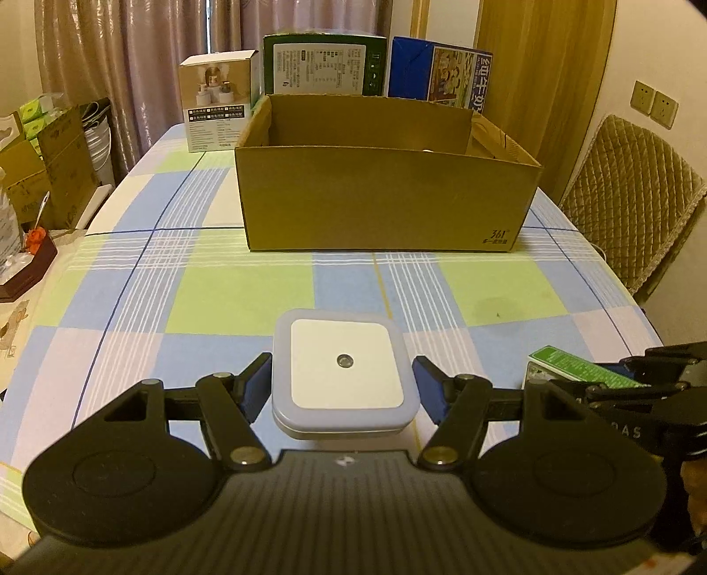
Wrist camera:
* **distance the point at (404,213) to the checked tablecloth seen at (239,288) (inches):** 7.6
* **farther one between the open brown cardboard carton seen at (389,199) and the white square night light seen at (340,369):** open brown cardboard carton
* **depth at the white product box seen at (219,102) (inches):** 19.8
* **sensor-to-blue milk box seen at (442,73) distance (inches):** 20.4
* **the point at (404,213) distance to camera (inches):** 13.7
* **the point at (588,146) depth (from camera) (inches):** 29.9
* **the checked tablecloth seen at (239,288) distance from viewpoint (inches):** 13.1
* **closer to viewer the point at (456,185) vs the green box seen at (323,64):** point at (456,185)
